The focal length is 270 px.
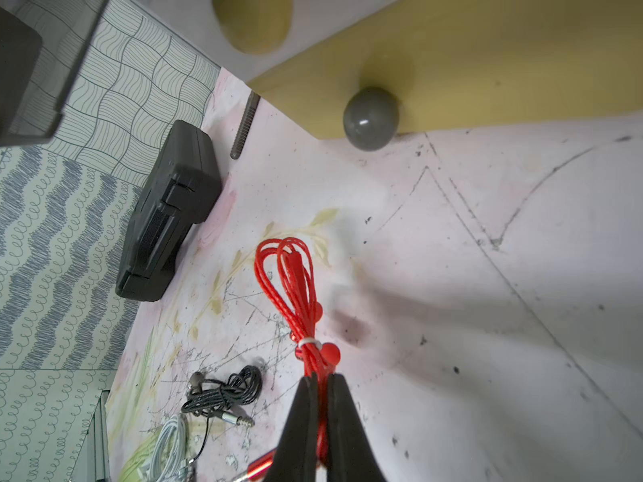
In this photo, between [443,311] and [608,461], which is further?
[443,311]

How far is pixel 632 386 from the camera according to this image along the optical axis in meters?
0.080

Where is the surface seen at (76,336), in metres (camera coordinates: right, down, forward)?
(-0.474, 0.173, 0.520)

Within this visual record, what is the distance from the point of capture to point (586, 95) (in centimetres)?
9.3

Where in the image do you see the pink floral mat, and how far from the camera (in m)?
(521, 292), 0.105 m

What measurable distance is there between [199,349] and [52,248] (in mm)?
419

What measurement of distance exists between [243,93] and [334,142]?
11.41 inches

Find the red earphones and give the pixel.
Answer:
[295,283]

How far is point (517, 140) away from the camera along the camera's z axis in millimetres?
120

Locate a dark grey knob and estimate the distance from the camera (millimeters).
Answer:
(371, 119), 130 millimeters

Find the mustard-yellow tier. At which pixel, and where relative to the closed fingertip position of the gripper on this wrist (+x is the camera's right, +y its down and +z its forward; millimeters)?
(521, 62), offset (68, -105, -5)

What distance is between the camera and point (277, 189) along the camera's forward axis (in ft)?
0.873

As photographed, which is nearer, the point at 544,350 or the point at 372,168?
the point at 544,350

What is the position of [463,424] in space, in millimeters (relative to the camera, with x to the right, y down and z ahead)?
(55, 67, 107)

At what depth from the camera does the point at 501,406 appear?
0.100 metres

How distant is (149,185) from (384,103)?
0.453m

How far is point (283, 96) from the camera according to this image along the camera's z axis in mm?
176

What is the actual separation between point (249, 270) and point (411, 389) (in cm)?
18.0

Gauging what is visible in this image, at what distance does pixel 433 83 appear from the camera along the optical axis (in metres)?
0.116

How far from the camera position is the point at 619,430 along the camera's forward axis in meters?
0.080

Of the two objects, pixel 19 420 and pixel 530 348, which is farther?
pixel 19 420
